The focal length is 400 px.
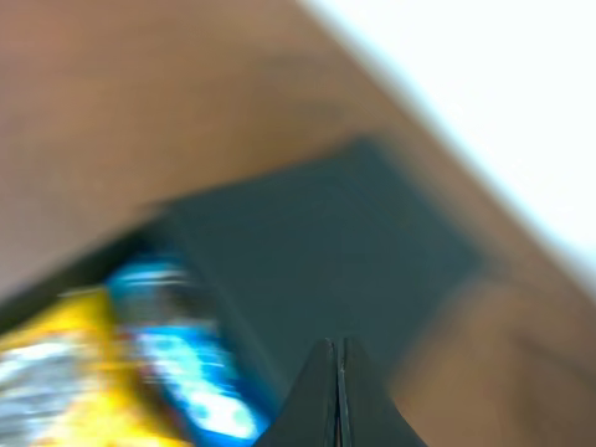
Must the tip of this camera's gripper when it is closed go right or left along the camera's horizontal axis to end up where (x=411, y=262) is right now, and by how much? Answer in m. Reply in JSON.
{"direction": "right", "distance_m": 0.095}

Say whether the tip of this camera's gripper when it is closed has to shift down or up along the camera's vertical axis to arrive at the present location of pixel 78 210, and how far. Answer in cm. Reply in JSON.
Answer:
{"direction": "up", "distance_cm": 4.6}

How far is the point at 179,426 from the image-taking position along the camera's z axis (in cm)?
27.0

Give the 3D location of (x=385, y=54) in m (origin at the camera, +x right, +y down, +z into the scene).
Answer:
(0.106, -0.204, 0.476)

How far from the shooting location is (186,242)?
0.29m

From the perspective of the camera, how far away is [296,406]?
66mm

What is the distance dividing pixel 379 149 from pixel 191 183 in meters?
0.19

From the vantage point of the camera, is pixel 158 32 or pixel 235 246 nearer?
pixel 235 246

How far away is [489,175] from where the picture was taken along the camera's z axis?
0.41 meters

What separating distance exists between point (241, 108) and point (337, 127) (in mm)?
103

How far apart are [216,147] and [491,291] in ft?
0.99

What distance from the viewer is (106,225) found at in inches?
14.85

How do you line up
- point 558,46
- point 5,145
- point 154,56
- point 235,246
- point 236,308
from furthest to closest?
point 154,56, point 5,145, point 558,46, point 235,246, point 236,308

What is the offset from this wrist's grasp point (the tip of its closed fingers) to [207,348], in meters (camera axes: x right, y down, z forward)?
(-0.069, 0.051, 0.189)

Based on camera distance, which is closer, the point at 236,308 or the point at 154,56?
the point at 236,308

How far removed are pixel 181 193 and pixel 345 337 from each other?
8.26 inches

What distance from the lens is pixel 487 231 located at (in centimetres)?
38.7

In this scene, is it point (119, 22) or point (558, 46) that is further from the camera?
point (119, 22)

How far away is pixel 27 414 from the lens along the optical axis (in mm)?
264

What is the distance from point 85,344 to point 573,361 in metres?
0.40

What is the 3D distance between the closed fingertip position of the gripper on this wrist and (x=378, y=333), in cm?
21.7

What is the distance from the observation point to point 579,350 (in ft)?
1.12

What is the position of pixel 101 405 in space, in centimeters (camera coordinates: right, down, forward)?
(-12.6, 11.8, 27.0)

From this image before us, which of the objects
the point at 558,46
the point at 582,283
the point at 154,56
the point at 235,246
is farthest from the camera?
the point at 154,56

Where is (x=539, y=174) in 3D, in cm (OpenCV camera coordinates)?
(25.1, -5.1, 39.7)

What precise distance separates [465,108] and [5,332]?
0.46m

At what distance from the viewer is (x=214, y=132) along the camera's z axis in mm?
420
